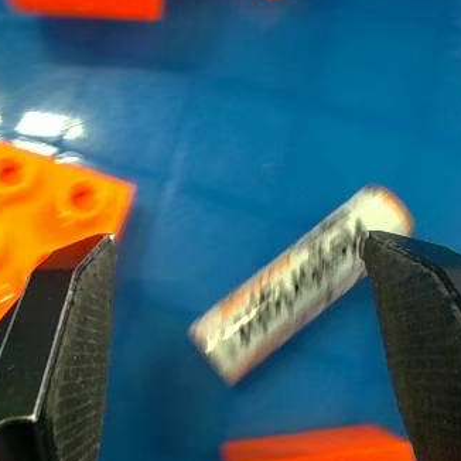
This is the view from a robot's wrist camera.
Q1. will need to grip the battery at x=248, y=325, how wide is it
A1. 0.5 in.

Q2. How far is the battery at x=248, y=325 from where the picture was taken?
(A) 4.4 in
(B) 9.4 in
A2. A

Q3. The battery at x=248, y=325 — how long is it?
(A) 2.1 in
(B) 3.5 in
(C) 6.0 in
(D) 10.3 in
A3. A

